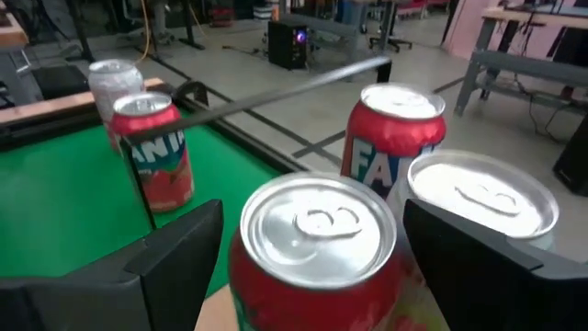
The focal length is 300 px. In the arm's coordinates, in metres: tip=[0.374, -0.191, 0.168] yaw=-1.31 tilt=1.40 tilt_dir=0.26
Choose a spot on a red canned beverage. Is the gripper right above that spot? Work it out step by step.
Red canned beverage: at (316, 253)
Where the gripper would land: (321, 213)
Error right in the picture: about -0.004 m
Error up in the picture: about -0.023 m
Picture right, in the arm's axes = (cos(yaw), sin(yaw)) = (cos(-1.31), sin(-1.31)) = (0.258, -0.966)
Picture up, in the arm's axes = (-sin(yaw), cos(yaw)) = (0.966, 0.258)
Move = error right * picture right + error up * picture up = -0.004 * (0.258, -0.966) + (-0.023) * (0.966, 0.258) = (-0.023, -0.002) m
Target = tip + move = (0.374, -0.191) + (-0.023, -0.002) = (0.351, -0.193) m
Distance to move = sqrt((-0.023)^2 + (-0.002)^2) = 0.023 m
Lined up (within 0.02 m)? 0.023 >= 0.02, so no
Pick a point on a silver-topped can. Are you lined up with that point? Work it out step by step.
Silver-topped can: at (482, 207)
Where the gripper would land: (321, 213)
Error right in the picture: about 0.060 m
Error up in the picture: about 0.001 m
Picture right, in the arm's axes = (cos(yaw), sin(yaw)) = (cos(-1.31), sin(-1.31)) = (0.258, -0.966)
Picture up, in the arm's axes = (-sin(yaw), cos(yaw)) = (0.966, 0.258)
Move = error right * picture right + error up * picture up = 0.060 * (0.258, -0.966) + 0.001 * (0.966, 0.258) = (0.016, -0.058) m
Target = tip + move = (0.374, -0.191) + (0.016, -0.058) = (0.390, -0.249) m
Distance to move = sqrt(0.016^2 + (-0.058)^2) = 0.060 m
Lined up (within 0.02 m)? 0.060 >= 0.02, so no
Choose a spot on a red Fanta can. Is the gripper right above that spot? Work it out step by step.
Red Fanta can: at (390, 138)
Where the gripper would land: (321, 213)
Error right in the picture: about 0.048 m
Error up in the picture: about 0.079 m
Picture right, in the arm's axes = (cos(yaw), sin(yaw)) = (cos(-1.31), sin(-1.31)) = (0.258, -0.966)
Picture up, in the arm's axes = (-sin(yaw), cos(yaw)) = (0.966, 0.258)
Move = error right * picture right + error up * picture up = 0.048 * (0.258, -0.966) + 0.079 * (0.966, 0.258) = (0.089, -0.026) m
Target = tip + move = (0.374, -0.191) + (0.089, -0.026) = (0.463, -0.217) m
Distance to move = sqrt(0.089^2 + (-0.026)^2) = 0.093 m
Lined up (within 0.02 m)? 0.093 >= 0.02, so no
